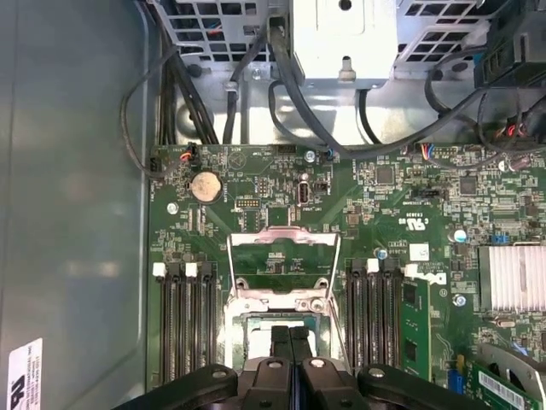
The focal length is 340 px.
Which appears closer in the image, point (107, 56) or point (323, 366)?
point (323, 366)

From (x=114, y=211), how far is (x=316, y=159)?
13.3 cm

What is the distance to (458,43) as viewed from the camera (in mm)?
221

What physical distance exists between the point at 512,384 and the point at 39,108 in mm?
251

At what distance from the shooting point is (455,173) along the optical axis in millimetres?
234

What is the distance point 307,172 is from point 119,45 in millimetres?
138

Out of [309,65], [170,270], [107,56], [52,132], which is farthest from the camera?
[170,270]

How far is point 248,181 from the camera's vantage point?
23.4 cm

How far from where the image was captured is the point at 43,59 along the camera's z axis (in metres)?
0.128

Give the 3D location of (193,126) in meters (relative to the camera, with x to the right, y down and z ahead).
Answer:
(-0.058, -0.061, 0.251)

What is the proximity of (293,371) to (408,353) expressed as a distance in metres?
0.126

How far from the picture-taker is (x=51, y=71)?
13.3cm

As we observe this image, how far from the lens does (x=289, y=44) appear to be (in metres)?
0.166

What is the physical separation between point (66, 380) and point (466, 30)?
0.284 m

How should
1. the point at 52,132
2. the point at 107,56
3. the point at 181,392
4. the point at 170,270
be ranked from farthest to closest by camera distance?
the point at 170,270
the point at 107,56
the point at 52,132
the point at 181,392

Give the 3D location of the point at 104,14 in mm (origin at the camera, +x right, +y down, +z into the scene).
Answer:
(-88, -102, 177)

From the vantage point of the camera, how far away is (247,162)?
9.24 inches

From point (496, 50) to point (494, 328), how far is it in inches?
6.87

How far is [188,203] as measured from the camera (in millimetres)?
233

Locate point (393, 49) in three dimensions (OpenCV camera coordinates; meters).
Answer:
(0.057, -0.073, 0.155)

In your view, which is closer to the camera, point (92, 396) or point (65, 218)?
point (65, 218)

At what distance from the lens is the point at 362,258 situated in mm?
228

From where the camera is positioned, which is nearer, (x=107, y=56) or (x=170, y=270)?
(x=107, y=56)
